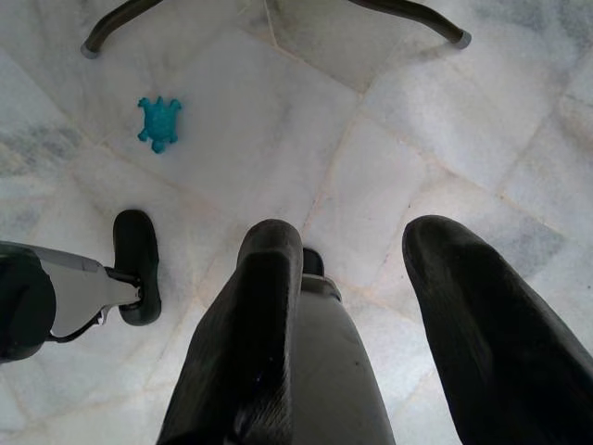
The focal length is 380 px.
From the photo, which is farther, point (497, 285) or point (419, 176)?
point (419, 176)

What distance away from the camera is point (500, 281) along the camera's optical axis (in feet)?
0.223

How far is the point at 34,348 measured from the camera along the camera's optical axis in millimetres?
316

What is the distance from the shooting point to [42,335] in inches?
12.71

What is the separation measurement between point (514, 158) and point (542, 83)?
12.8 centimetres

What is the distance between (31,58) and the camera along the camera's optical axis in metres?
0.630

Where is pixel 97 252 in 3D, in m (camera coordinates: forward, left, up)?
(0.640, 0.346, -0.059)

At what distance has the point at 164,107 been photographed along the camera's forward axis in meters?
0.611

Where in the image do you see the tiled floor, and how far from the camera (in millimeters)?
[279,139], 620 millimeters

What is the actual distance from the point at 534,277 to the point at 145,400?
27.47 inches

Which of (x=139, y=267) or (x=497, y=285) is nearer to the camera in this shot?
(x=497, y=285)

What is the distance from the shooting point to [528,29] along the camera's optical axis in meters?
0.614

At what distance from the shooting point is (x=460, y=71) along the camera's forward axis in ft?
2.017

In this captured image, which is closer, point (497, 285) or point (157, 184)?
point (497, 285)

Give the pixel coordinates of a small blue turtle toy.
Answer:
(159, 123)

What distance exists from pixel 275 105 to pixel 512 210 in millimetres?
431

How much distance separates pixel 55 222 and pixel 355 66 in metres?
0.574

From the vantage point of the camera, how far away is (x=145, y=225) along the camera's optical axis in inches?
24.16

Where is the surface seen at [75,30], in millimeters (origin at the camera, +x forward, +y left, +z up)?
(628, 378, 317)
